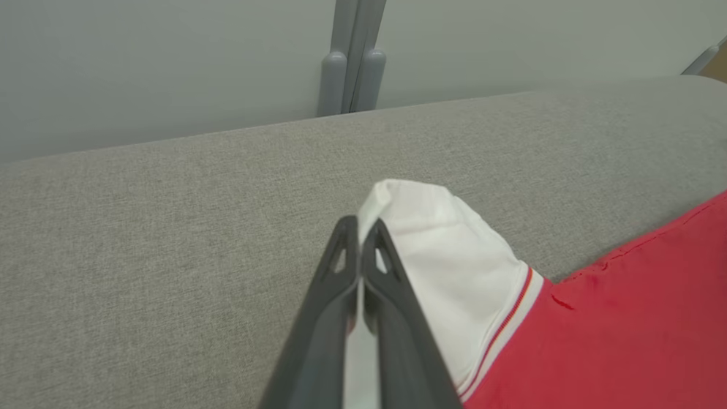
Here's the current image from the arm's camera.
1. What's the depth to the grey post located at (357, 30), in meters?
About 0.532 meters.
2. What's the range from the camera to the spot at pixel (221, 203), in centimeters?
About 22.6 centimeters.
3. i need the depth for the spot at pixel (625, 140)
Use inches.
About 13.8 inches.
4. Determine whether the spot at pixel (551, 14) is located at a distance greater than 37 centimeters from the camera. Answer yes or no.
Yes.
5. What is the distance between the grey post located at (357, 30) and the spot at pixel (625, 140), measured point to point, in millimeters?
About 378 millimeters.
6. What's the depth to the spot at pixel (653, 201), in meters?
About 0.302 meters.
